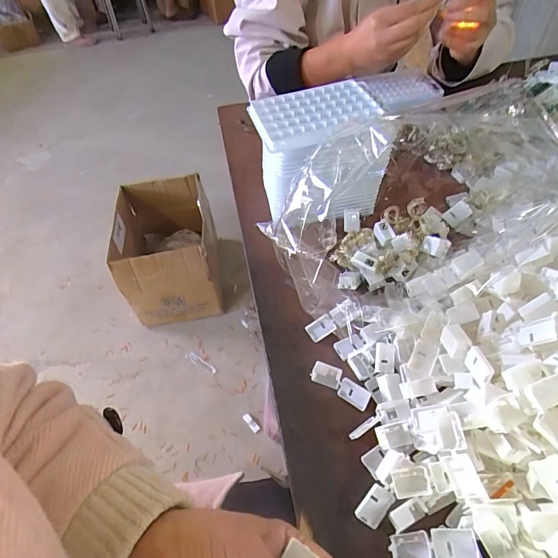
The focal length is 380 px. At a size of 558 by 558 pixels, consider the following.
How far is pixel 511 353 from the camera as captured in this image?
0.288 meters

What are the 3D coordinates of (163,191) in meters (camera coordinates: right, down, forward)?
(-0.389, -0.293, 1.270)

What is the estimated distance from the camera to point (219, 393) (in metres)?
1.088

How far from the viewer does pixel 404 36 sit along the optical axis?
506 millimetres

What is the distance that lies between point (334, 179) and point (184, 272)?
2.438ft

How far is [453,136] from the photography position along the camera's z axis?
51.9cm

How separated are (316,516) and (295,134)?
0.335 metres

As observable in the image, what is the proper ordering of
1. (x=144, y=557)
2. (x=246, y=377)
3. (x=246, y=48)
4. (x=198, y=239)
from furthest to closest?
(x=198, y=239)
(x=246, y=377)
(x=246, y=48)
(x=144, y=557)

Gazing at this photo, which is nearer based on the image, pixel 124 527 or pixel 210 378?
pixel 124 527

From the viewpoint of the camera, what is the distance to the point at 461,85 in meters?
0.635

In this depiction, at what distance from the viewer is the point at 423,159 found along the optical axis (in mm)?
552

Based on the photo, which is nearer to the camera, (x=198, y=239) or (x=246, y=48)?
(x=246, y=48)

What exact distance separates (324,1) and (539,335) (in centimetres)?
63.1

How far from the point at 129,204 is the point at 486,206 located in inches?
45.92

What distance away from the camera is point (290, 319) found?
0.394 m

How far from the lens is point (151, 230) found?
1.370 m

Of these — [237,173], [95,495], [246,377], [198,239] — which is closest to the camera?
[95,495]

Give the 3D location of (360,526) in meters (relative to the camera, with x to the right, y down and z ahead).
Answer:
(0.060, 0.183, 0.279)

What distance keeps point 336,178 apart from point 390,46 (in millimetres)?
248

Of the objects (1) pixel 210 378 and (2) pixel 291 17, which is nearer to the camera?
(2) pixel 291 17

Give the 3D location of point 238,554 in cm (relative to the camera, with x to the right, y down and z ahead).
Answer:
(-2.1, 14.4, 19.8)

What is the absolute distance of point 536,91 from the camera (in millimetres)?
556

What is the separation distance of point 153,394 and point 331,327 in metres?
0.870
